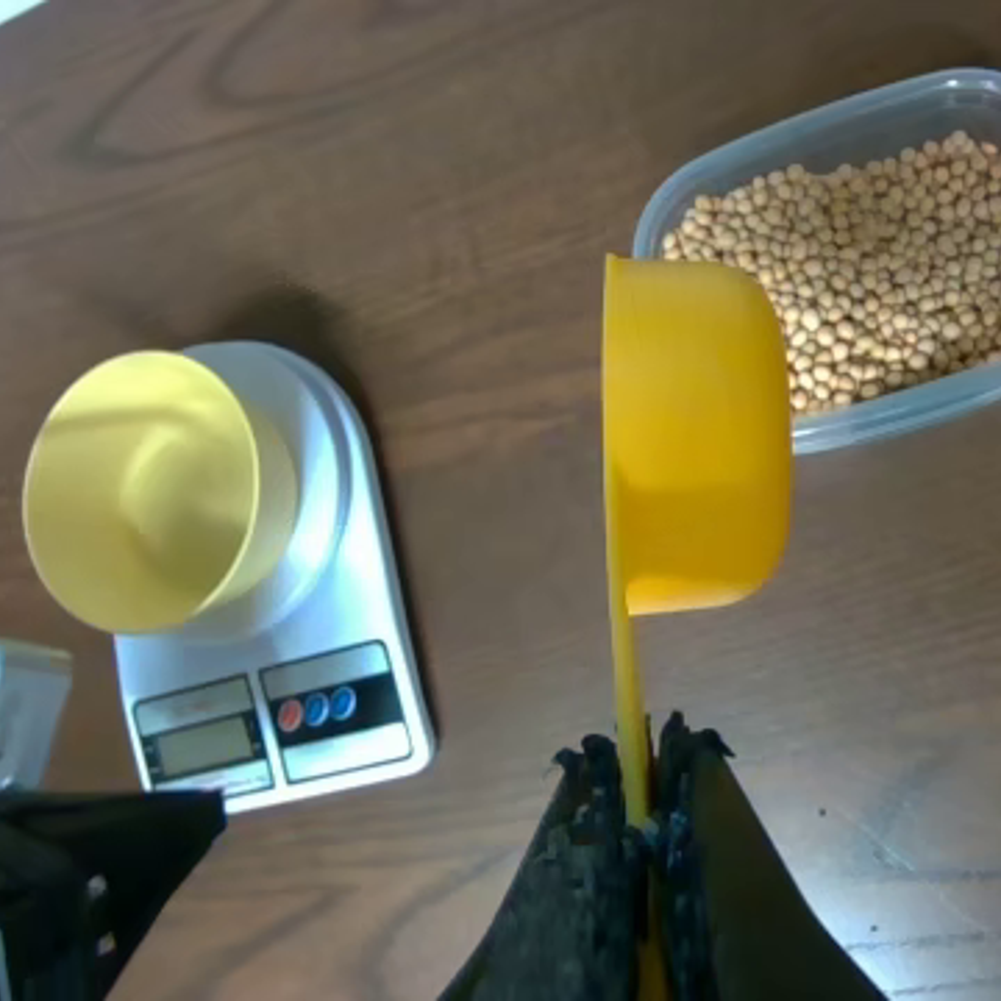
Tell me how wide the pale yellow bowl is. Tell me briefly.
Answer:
The pale yellow bowl: about 11.2 centimeters.
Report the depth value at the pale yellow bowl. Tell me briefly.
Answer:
About 42.0 centimeters from the camera.
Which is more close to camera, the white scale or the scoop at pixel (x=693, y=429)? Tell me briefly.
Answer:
The scoop is closest.
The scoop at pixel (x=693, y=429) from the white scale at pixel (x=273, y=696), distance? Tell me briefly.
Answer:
The distance is about 36.3 centimeters.
